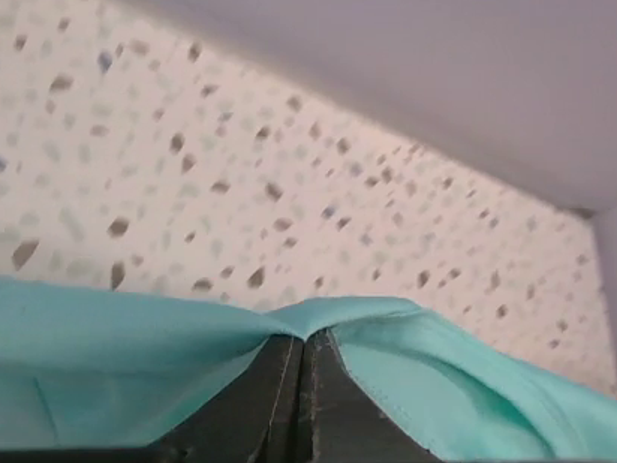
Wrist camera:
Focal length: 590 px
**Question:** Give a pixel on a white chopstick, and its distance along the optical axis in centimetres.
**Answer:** I can't see the white chopstick here.

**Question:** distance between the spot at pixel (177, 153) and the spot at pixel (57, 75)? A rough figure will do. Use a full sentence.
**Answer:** The estimated distance from the spot at pixel (57, 75) to the spot at pixel (177, 153) is 13 centimeters.

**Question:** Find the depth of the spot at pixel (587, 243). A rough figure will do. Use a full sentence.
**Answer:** The estimated depth of the spot at pixel (587, 243) from the camera is 95 centimeters.

